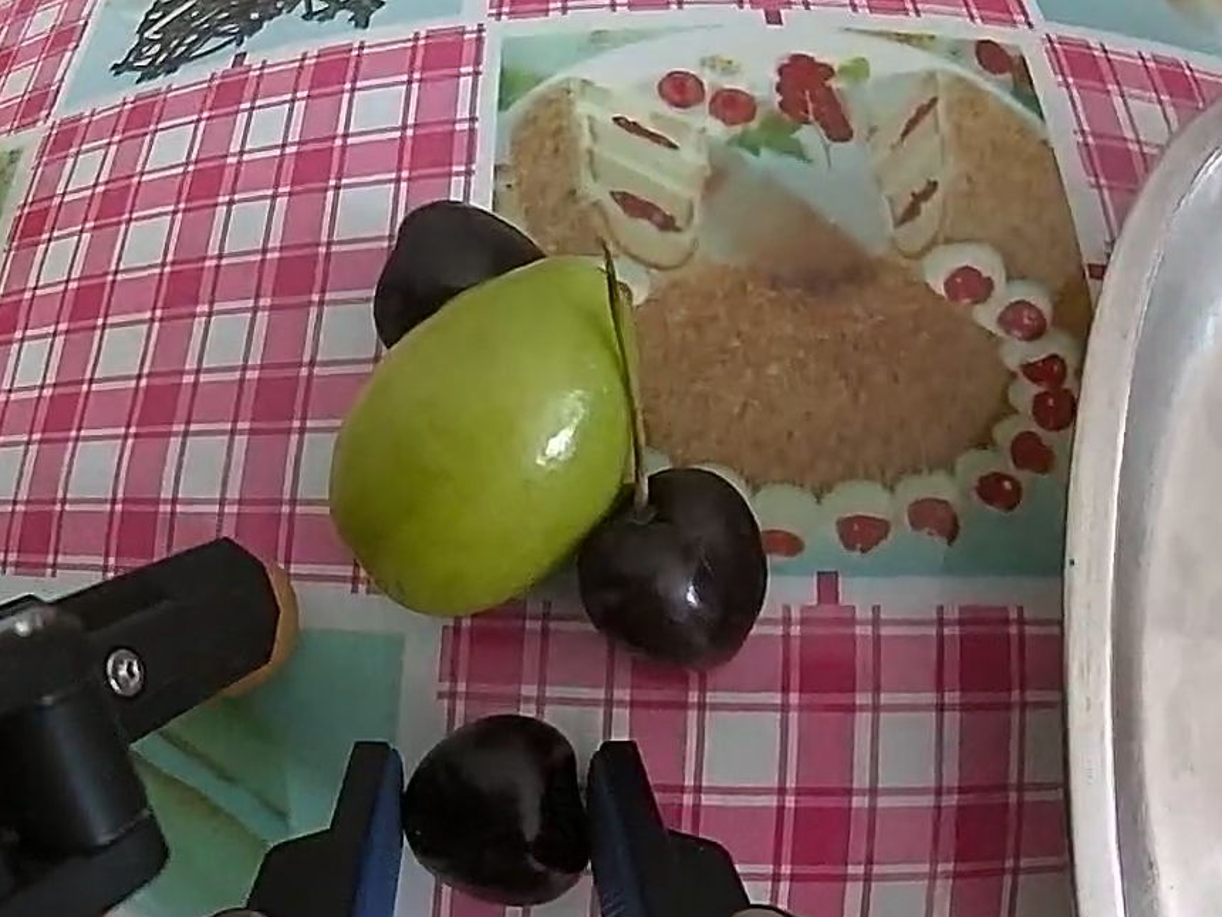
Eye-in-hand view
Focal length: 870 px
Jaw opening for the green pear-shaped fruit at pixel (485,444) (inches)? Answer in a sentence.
From the image, the width of the green pear-shaped fruit at pixel (485,444) is estimated at 1.7 in.
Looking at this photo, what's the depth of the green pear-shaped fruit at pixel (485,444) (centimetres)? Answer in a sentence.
From the viewpoint of this photo, the green pear-shaped fruit at pixel (485,444) is 10.8 cm away.
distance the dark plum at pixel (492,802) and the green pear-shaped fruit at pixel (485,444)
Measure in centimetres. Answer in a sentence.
The 3D distance between the dark plum at pixel (492,802) and the green pear-shaped fruit at pixel (485,444) comes to 4.6 cm.
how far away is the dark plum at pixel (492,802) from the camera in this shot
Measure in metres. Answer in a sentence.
The depth of the dark plum at pixel (492,802) is 0.111 m.
